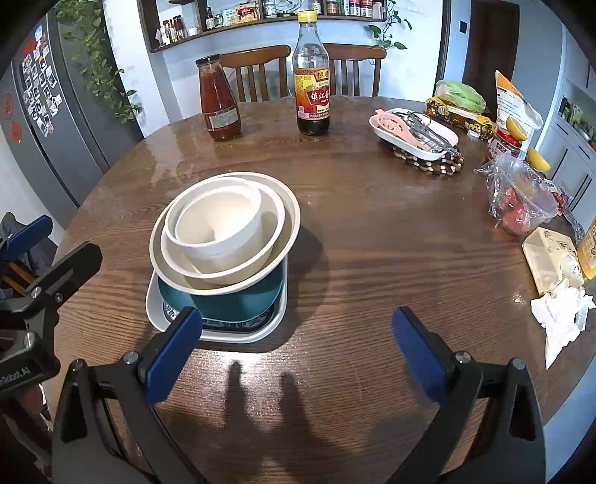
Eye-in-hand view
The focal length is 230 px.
**Question:** Is the gap between the camera and the point at (x=351, y=82) smaller than 170 centimetres?
**Answer:** Yes

**Question:** What's the spatial distance between the point at (x=351, y=82) and the point at (x=405, y=88)?
**Answer:** Looks like 45.7 centimetres.

**Question:** In this picture, how far from the camera is the point at (x=165, y=91)?
**Answer:** The camera is 99.4 centimetres from the point at (x=165, y=91).

**Question:** distance from camera to the point at (x=279, y=348)?
**Answer:** That's 19.0 centimetres.

**Question:** how far between the point at (x=411, y=334) and the point at (x=387, y=378)
**Answer:** That's roughly 11.2 centimetres.

**Question:** Does the point at (x=411, y=334) lie beyond 15 centimetres of the camera?
**Answer:** No

**Question:** How far back from the lens is the point at (x=235, y=266)?
**Answer:** Its depth is about 17.0 centimetres.

**Question:** Identify the one closer to the camera: the point at (x=387, y=378) or the point at (x=405, y=88).
**Answer:** The point at (x=387, y=378), by the look of it.

